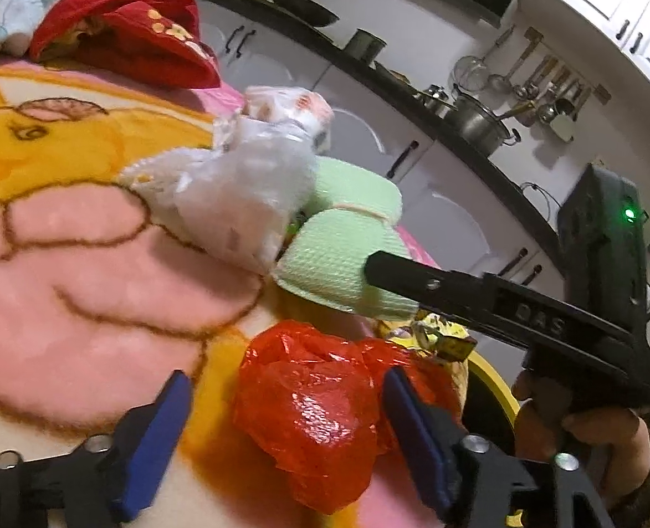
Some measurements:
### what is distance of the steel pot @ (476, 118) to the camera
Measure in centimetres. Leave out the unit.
101.4

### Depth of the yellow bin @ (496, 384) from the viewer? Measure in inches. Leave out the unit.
18.2

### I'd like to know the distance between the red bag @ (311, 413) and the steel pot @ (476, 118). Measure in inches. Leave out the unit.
47.0

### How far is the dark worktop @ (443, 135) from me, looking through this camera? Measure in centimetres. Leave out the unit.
80.7

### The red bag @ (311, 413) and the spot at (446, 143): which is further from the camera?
spot at (446, 143)

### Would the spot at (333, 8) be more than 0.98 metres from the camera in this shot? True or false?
true

